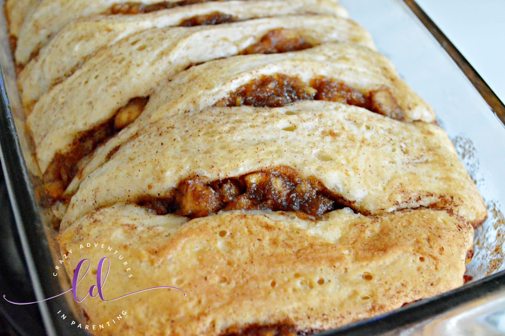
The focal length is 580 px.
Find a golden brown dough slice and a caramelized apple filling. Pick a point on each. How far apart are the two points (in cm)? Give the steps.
Golden brown dough slice: pixel (276, 141), depth: about 14.4 cm
Caramelized apple filling: pixel (248, 195), depth: about 14.0 cm
Offset across the image: about 1.5 cm
Depth offset = 14.4 - 14.0 = 0.4 cm
Straight-line distance = sqrt(offset across the image^2 + depth offset^2) = sqrt(1.5^2 + 0.4^2) = 1.6 cm
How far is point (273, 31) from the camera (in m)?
0.179
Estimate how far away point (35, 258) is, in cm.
13.1
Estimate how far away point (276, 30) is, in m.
0.179
